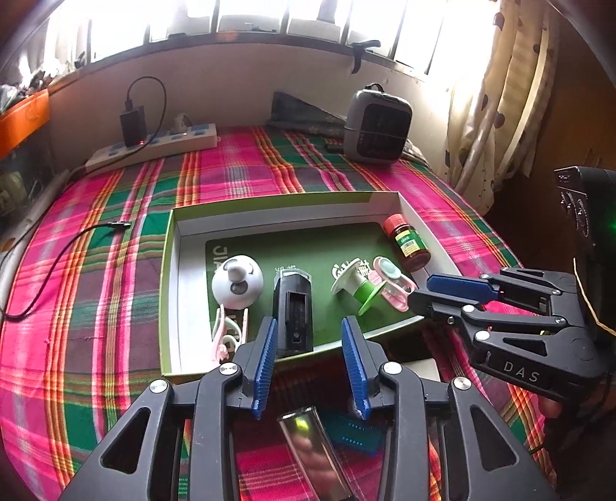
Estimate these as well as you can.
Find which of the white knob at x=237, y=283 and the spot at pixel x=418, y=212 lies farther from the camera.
the spot at pixel x=418, y=212

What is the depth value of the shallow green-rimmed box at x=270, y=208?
0.219 m

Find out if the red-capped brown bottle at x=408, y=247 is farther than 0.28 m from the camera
no

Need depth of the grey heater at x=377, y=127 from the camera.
0.334 m

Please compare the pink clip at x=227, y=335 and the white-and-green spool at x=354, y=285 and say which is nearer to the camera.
the pink clip

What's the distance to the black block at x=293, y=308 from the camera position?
0.154 m

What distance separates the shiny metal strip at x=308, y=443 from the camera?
0.101 m

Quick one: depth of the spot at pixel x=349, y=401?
0.135 m

